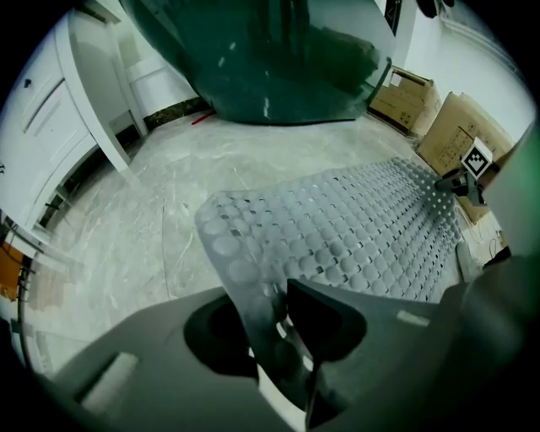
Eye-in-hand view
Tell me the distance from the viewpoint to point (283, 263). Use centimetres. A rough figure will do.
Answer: I'd estimate 14 centimetres.
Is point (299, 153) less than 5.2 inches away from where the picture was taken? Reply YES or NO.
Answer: NO
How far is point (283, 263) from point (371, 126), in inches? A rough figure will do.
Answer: approx 38 inches
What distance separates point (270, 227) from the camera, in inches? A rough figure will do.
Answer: Its depth is about 6 inches.
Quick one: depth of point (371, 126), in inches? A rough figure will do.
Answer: Somewhere near 22 inches.
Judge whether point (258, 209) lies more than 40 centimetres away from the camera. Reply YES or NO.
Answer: NO
